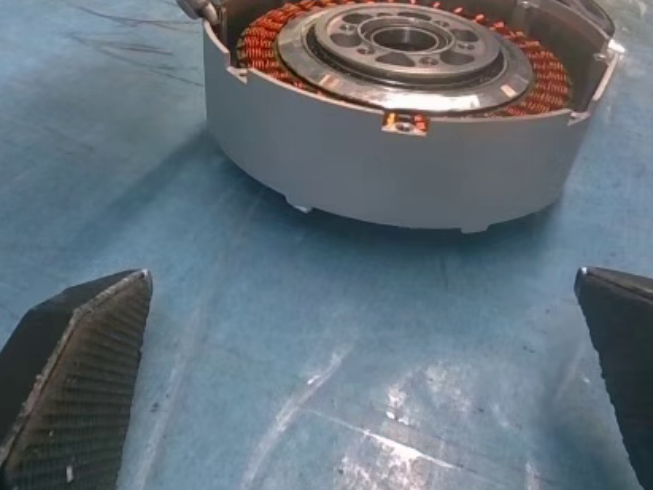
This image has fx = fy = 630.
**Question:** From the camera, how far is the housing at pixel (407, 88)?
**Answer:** approx. 13.0 centimetres

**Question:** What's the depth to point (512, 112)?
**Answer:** approx. 12.9 centimetres

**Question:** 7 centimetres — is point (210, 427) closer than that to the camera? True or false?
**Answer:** false

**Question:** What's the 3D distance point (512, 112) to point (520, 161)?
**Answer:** approx. 1.6 centimetres

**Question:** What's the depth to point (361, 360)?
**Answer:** approx. 11.3 centimetres

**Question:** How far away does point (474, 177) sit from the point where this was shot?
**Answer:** approx. 11.7 centimetres

